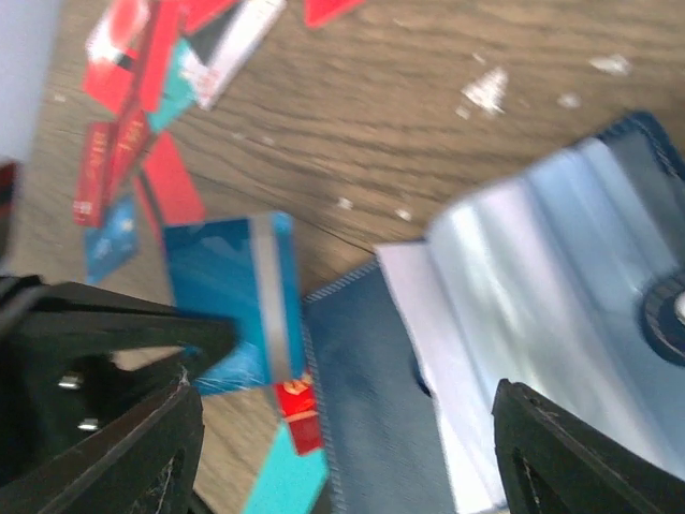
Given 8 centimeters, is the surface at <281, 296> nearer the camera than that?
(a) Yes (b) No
b
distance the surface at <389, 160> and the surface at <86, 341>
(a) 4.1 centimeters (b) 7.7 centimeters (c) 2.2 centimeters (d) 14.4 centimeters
d
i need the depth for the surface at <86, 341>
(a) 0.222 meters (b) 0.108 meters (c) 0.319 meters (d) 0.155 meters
d
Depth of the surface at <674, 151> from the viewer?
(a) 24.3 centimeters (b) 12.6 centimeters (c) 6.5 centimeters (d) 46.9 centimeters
b
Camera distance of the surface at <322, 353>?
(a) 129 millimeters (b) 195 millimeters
b
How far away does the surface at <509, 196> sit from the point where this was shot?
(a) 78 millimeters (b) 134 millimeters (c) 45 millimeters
b
